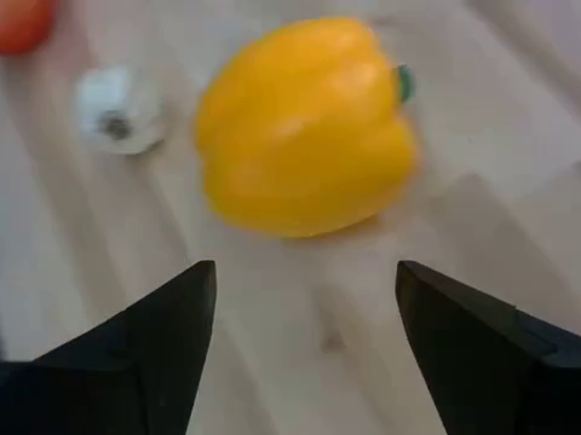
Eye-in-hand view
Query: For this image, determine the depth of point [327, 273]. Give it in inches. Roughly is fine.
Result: 7
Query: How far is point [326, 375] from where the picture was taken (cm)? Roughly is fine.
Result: 17
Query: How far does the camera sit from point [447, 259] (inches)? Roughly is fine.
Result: 7
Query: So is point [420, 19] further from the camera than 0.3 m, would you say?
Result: no
